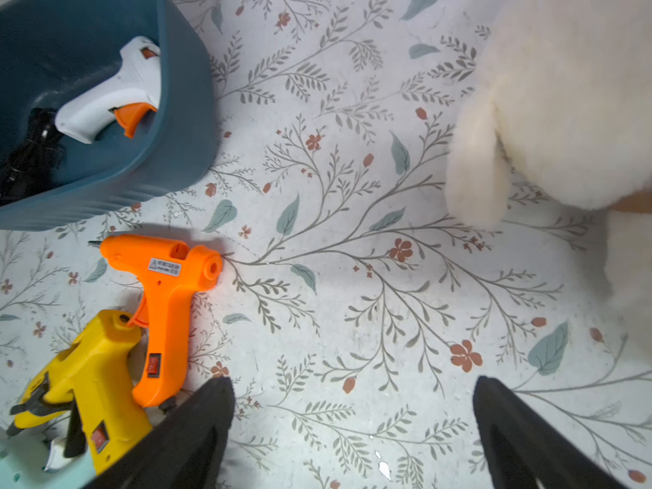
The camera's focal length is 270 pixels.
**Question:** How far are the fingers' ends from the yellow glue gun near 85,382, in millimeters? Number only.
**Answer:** 223

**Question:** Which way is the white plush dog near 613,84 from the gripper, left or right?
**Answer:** right

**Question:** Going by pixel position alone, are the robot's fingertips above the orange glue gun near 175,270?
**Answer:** no

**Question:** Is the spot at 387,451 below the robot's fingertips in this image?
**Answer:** yes

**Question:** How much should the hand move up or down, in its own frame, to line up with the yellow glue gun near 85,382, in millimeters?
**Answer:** down by 86

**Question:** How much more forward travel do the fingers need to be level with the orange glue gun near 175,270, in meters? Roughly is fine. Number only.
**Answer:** 0.11

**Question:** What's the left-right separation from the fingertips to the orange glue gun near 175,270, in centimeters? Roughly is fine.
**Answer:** left by 14

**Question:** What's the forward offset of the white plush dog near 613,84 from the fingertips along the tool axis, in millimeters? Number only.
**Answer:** 53

